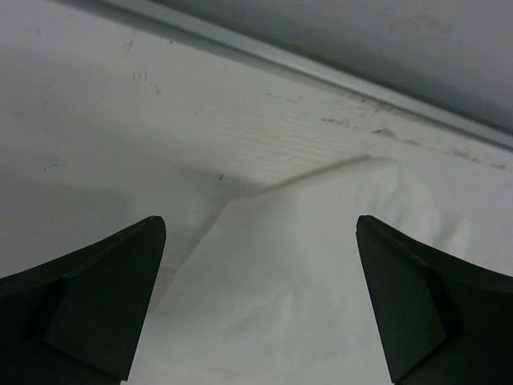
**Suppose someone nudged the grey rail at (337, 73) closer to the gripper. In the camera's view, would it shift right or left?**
left

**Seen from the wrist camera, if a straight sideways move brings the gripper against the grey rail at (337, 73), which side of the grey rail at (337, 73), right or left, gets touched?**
left

